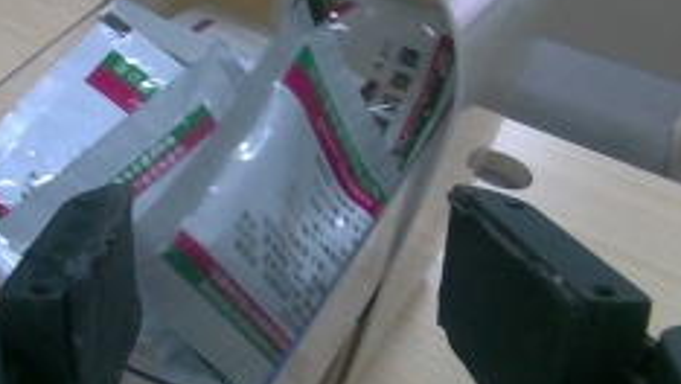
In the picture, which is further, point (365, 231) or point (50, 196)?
point (365, 231)

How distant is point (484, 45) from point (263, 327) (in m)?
0.10

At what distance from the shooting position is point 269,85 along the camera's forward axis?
15.6 cm

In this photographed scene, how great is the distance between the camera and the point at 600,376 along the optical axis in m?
0.08

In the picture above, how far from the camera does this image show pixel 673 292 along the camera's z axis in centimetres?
41.9

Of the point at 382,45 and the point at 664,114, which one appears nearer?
the point at 382,45

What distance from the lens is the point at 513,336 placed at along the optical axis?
0.09 meters

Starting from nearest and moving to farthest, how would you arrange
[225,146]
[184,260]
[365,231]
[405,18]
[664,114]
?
1. [184,260]
2. [225,146]
3. [365,231]
4. [405,18]
5. [664,114]

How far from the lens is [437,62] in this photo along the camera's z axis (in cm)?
22.3

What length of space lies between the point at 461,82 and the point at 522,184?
12.70 inches

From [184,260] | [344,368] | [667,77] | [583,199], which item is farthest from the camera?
[667,77]

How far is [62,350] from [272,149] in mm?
91

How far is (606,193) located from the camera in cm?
49.3

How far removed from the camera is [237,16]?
241 millimetres

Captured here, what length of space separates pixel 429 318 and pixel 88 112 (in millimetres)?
232

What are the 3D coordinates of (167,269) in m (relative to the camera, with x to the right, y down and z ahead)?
(-0.036, 0.016, 0.127)

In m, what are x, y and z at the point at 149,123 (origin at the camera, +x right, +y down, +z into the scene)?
(-0.046, -0.017, 0.147)

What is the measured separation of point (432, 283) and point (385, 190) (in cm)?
20.5

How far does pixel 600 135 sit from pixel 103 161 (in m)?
1.88

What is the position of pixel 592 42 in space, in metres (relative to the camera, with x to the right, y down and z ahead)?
(0.542, -0.330, 1.498)

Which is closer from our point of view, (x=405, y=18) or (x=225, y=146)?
(x=225, y=146)

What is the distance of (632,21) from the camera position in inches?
57.09

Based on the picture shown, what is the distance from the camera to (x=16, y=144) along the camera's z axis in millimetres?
168
